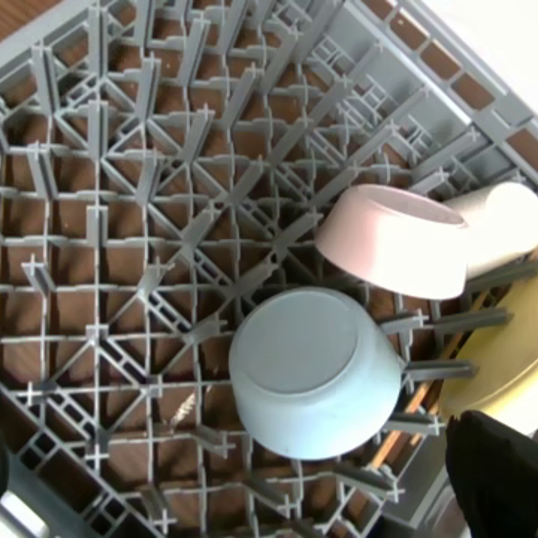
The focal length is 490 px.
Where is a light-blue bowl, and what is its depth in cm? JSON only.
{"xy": [314, 375], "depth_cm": 29.8}
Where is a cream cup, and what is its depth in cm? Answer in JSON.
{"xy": [501, 224], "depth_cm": 36.9}
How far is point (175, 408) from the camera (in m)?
0.38
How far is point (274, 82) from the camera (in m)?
0.45
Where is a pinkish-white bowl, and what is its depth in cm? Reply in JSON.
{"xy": [396, 241], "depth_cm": 33.3}
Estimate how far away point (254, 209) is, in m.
0.42
